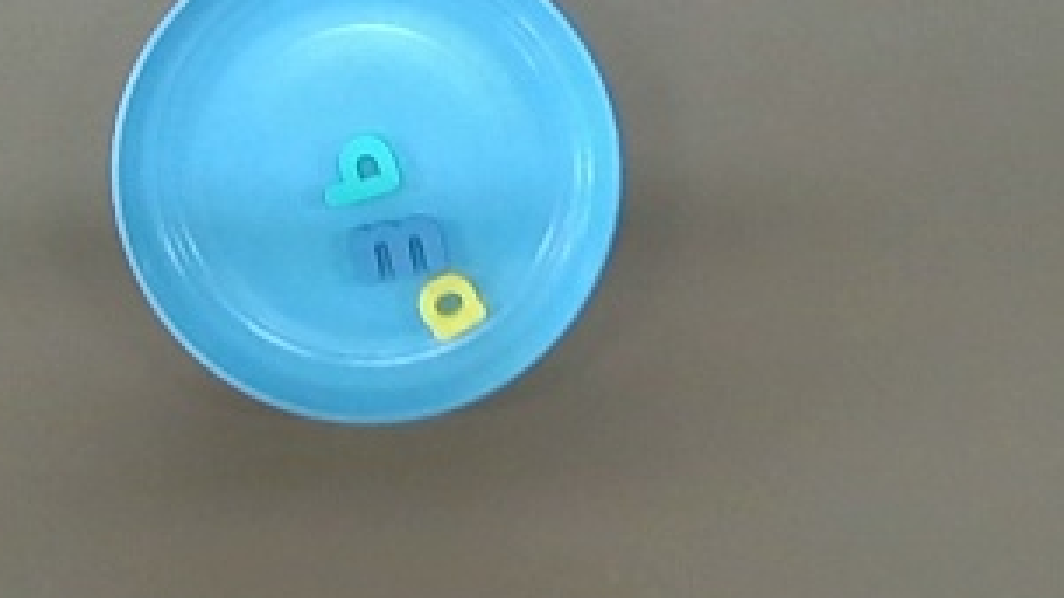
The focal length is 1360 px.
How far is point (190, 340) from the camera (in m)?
0.537
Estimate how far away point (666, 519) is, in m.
0.579
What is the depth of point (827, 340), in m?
0.565
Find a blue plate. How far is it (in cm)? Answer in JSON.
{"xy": [369, 141], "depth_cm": 53.6}
